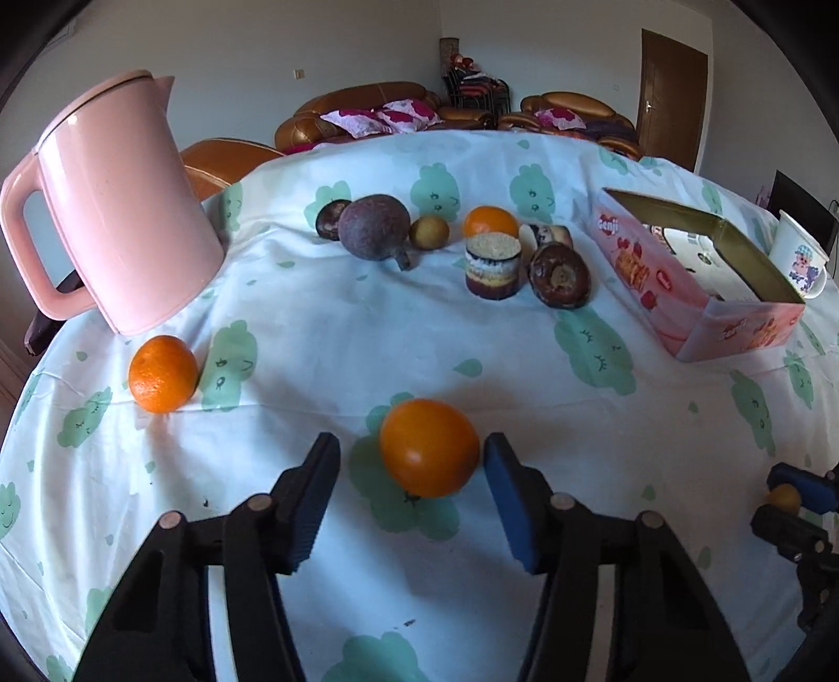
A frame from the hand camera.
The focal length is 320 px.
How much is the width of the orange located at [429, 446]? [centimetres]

3.5 centimetres.

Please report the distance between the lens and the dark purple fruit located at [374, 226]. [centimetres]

19.4 centimetres.

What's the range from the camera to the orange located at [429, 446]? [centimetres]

10.3 centimetres.

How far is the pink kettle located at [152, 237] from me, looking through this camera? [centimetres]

17.8 centimetres.

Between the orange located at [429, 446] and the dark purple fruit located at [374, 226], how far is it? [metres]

0.149 metres.

